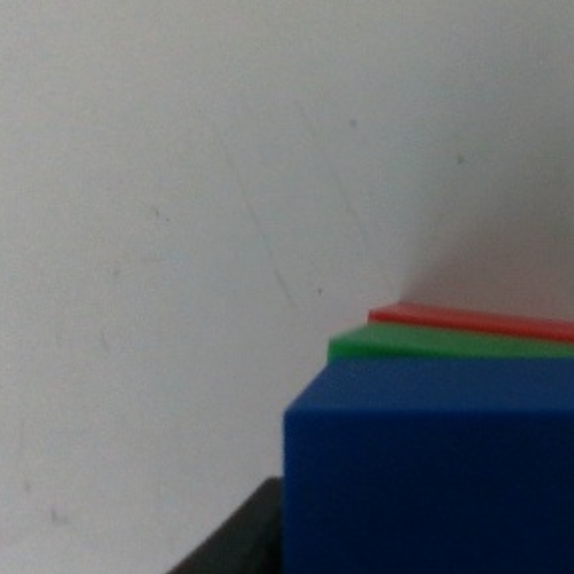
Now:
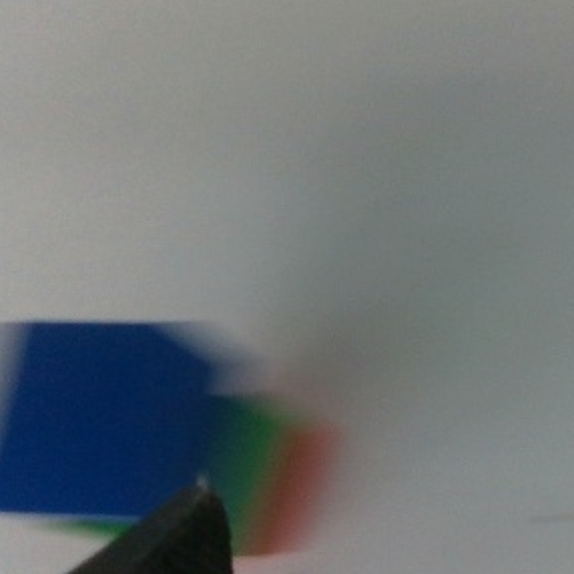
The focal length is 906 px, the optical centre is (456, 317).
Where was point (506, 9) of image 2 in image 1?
out of view
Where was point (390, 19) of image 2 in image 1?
out of view
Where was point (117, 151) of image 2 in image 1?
out of view
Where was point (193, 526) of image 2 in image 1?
on the gripper
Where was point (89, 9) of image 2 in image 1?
out of view
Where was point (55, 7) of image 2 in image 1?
out of view
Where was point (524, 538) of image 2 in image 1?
out of view
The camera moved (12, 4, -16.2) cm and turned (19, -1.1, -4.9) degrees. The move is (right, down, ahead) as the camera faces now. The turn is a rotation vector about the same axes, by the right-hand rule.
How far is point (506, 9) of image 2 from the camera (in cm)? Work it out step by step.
Match in image 1: out of view, so can't triangulate
Depth by eye ≈ 44.1 cm
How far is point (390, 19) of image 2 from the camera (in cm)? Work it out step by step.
Match in image 1: out of view, so can't triangulate
Depth by eye ≈ 44.2 cm
